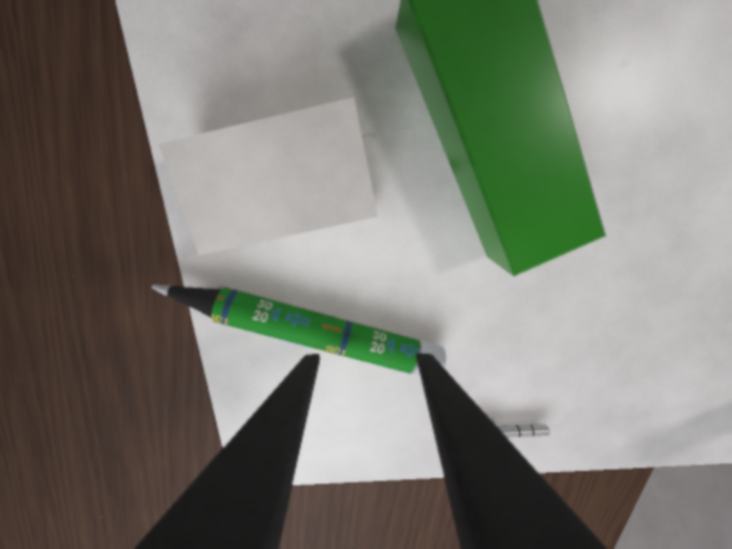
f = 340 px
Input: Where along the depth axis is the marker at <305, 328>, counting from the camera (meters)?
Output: Close to 0.159 meters.
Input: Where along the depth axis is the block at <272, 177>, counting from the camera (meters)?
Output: Close to 0.127 meters.
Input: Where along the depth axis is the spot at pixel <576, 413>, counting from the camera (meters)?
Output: Close to 0.192 meters.
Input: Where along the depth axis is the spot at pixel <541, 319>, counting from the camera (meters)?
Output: Close to 0.175 meters.
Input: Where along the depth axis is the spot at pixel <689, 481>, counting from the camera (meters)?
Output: Close to 0.526 meters.
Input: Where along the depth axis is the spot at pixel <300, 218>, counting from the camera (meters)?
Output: Close to 0.131 meters.
